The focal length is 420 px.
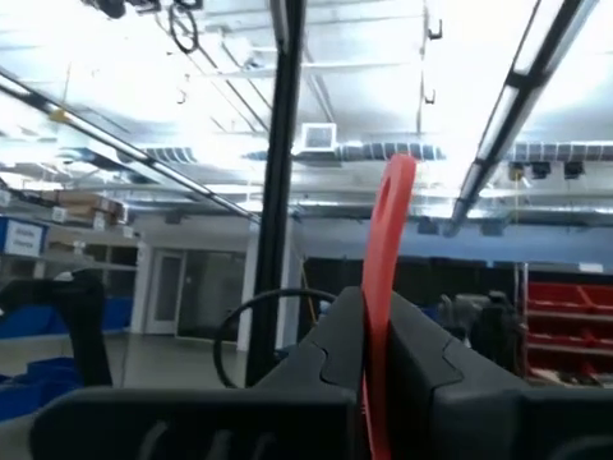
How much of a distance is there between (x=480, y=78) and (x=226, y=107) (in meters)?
2.192

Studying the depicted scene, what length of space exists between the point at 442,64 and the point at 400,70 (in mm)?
313

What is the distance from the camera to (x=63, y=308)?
0.619 metres

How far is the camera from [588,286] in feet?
11.881

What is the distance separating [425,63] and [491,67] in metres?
0.473

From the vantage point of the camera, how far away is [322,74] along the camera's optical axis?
130.12 inches

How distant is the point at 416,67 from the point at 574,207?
2.576 metres

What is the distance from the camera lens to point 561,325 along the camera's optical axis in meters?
3.546

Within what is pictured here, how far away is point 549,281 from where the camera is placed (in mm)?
3903

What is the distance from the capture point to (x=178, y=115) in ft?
13.229

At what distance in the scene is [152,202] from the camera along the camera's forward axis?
5328 millimetres

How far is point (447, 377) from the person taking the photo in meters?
0.060

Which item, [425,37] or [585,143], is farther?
[585,143]

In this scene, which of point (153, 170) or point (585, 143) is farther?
point (153, 170)

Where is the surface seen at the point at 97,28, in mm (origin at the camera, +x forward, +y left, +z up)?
(3066, 1527, 1473)

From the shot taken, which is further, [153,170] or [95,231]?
[153,170]

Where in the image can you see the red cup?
(386,294)

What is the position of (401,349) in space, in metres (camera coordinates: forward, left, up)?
(0.072, -0.017, -0.021)
